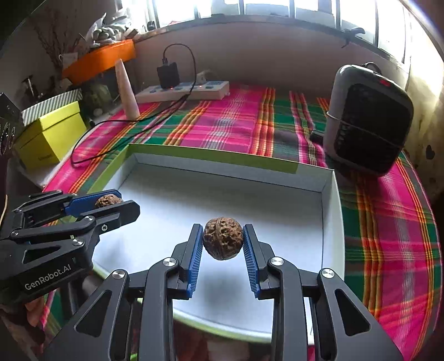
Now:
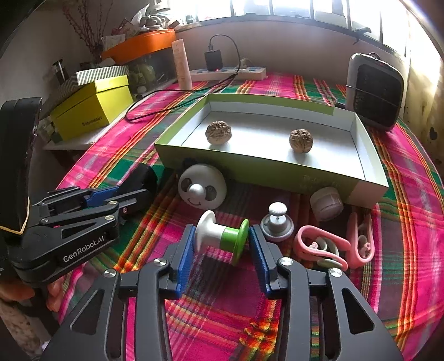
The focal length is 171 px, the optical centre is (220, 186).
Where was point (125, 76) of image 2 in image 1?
[76, 103]
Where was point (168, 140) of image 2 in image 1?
hidden
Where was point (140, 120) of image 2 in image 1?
[79, 165]
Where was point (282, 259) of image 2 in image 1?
on the gripper
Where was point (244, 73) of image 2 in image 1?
[199, 91]
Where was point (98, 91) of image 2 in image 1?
[44, 128]
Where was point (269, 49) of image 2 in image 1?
[237, 56]
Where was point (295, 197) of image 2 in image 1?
hidden
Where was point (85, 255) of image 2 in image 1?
on the gripper
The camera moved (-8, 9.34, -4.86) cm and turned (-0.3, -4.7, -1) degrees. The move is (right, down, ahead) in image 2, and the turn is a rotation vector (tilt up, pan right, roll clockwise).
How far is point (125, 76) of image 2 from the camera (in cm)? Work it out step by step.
In image 1: (76, 103)
Lens distortion: too large to triangulate
Depth ≈ 37.4 cm
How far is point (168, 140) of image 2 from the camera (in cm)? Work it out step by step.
In image 1: hidden, so can't triangulate
Depth ≈ 19.2 cm
